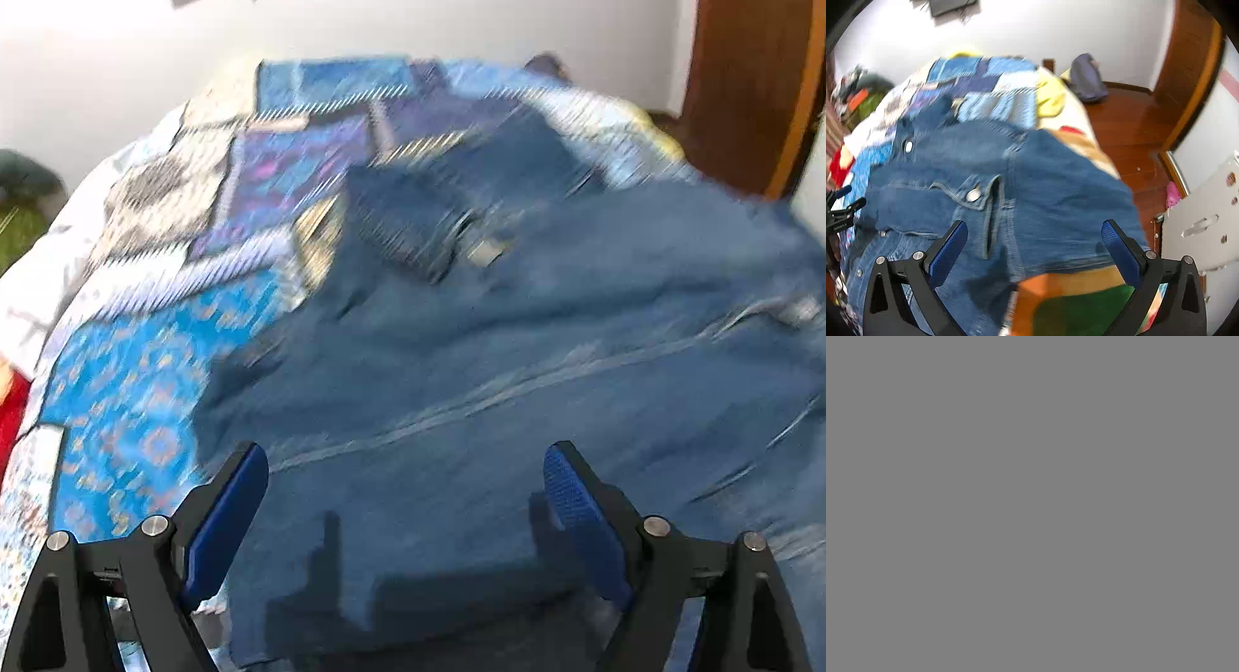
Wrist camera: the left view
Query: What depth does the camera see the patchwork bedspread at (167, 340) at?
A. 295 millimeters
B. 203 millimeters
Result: A
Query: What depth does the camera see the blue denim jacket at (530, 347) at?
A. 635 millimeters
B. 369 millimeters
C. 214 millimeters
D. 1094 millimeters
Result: C
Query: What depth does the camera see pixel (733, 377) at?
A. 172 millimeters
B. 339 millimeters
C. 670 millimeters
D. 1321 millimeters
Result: A
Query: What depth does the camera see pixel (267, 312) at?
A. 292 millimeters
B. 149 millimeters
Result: A
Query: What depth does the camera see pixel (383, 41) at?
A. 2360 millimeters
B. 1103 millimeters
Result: B
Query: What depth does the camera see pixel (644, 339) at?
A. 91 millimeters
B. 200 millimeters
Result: B
